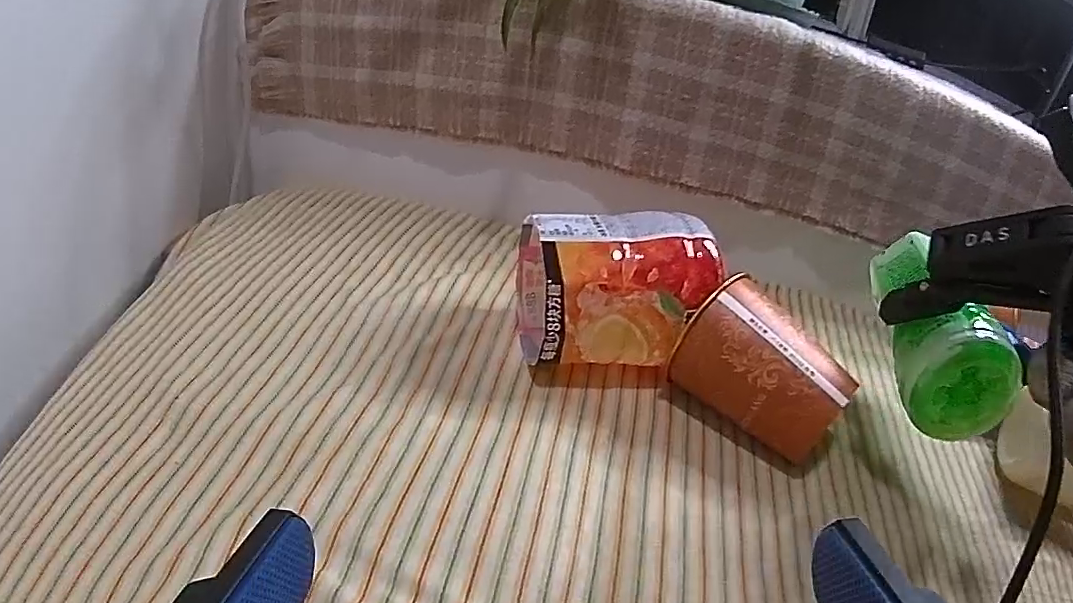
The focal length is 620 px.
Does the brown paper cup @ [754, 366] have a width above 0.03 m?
Yes.
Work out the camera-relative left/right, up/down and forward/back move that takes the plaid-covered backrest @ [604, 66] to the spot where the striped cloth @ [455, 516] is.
0.073 m left, 0.256 m down, 0.139 m back.
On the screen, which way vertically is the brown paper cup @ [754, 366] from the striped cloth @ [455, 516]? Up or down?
Up.
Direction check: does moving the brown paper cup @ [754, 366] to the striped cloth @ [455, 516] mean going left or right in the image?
Left.
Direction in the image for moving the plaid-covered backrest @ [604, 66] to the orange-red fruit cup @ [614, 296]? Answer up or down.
Down.
